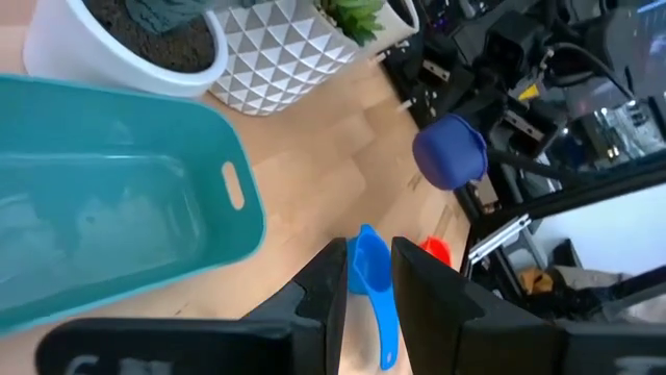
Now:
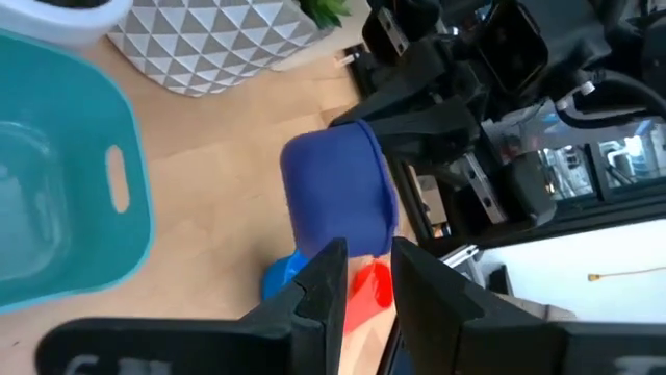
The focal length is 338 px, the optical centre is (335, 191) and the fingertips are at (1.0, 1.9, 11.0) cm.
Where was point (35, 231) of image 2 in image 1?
[182, 229]
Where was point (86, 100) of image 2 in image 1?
[206, 132]
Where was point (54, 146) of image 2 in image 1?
[186, 168]
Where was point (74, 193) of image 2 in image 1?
[203, 200]
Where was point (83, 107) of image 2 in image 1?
[204, 137]
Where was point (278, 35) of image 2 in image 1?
[328, 58]
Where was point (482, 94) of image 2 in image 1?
[499, 78]
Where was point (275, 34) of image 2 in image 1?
[326, 58]
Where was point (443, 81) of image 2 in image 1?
[476, 82]
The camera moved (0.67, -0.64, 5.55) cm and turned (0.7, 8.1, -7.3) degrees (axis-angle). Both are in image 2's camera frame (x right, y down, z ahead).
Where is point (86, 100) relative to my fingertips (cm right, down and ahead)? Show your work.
In image 1: (206, 132)
Lens distortion: small
With the camera's turn undone = (206, 132) rotated by (-0.7, -8.1, 7.3) degrees = (157, 112)
Disparity in x = 157 - 86 = 71 px
Pixels from centre = 157 - 335 = -178 px
Depth = (focal length * move right - pixels from centre * move ahead) / disparity = (338 * 0.67 - (-178) * 5.55) / 71 = (226.46 - (-987.9)) / 71 = 1214.36 / 71 = 17.1 cm
Right of the camera ~ -12.8 cm
Down from the camera ~ -4.7 cm
Offset = (right, down, depth) - fingertips = (-12.8, -4.7, 17.1) - (1.0, 1.9, 11.0) = (-13.8, -6.6, 6.1) cm
Between the fingers? no
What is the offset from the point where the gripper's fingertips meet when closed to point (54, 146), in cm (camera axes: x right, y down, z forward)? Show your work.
In image 1: (186, 168)
Lens distortion: small
With the camera's turn undone = (186, 168) rotated by (-0.7, -8.1, 7.3) degrees = (129, 147)
Disparity in x = 129 - 54 = 75 px
Pixels from centre = 129 - 335 = -206 px
Depth = (focal length * move right - pixels from centre * move ahead) / disparity = (338 * 0.67 - (-206) * 5.55) / 75 = (226.46 - (-1143.3)) / 75 = 1369.76 / 75 = 18.3 cm
Right of the camera ~ -15.5 cm
Down from the camera ~ -2.5 cm
Offset = (right, down, depth) - fingertips = (-15.5, -2.5, 18.3) - (1.0, 1.9, 11.0) = (-16.5, -4.4, 7.3) cm
Between the fingers? no
